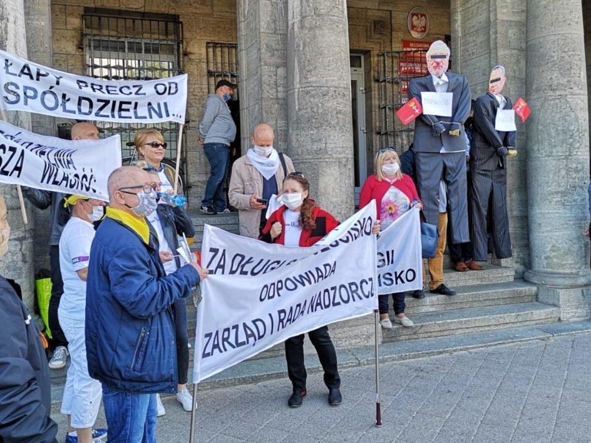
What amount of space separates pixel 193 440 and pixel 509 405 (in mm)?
2671

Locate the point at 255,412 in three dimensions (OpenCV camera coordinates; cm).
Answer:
(-33, 157, 455)

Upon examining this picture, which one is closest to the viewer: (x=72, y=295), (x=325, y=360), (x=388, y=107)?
(x=72, y=295)

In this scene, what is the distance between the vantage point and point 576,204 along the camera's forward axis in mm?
7302

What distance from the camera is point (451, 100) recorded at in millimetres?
6746

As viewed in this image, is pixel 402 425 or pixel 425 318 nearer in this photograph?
pixel 402 425

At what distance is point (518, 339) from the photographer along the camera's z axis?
629 centimetres

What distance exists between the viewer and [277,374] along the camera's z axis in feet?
17.3

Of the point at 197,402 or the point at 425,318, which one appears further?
the point at 425,318

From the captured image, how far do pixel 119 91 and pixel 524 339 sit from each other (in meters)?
5.09

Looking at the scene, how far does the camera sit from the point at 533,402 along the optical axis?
4.65 meters

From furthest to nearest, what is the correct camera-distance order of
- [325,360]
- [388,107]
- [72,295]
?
[388,107]
[325,360]
[72,295]

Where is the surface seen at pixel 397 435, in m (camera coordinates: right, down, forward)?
(0.75, 1.58, 4.09)

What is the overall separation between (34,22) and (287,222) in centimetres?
404

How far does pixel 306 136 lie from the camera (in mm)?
6096

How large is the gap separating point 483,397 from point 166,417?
267cm

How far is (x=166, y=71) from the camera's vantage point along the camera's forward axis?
1024 cm

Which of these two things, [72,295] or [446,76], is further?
[446,76]

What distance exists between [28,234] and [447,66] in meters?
5.14

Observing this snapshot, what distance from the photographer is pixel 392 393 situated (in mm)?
4905

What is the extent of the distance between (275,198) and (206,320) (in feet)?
5.39

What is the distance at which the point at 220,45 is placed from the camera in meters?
10.4

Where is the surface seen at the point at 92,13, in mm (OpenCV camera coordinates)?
(-3560, -3658, 9679)
